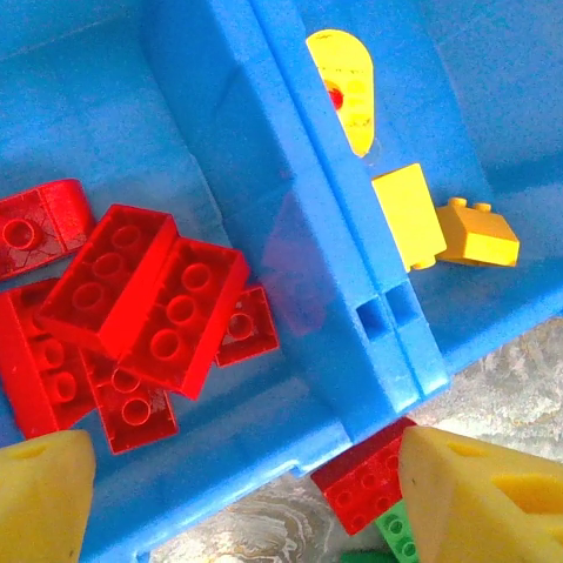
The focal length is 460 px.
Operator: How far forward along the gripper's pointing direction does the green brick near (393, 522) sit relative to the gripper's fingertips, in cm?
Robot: The green brick near (393, 522): 9.9 cm.
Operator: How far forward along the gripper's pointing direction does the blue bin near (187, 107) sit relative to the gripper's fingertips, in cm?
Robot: The blue bin near (187, 107): 14.4 cm.
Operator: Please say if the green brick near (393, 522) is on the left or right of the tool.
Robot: Easy: right.
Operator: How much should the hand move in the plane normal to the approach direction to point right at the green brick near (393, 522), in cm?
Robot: Move 8.1 cm to the right and 15.2 cm down.
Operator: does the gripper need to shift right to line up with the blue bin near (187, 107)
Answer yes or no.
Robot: no
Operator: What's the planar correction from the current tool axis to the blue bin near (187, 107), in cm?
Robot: To line the gripper up with the blue bin near (187, 107) in its own frame, it should move 2.5 cm to the left and 5.4 cm up.
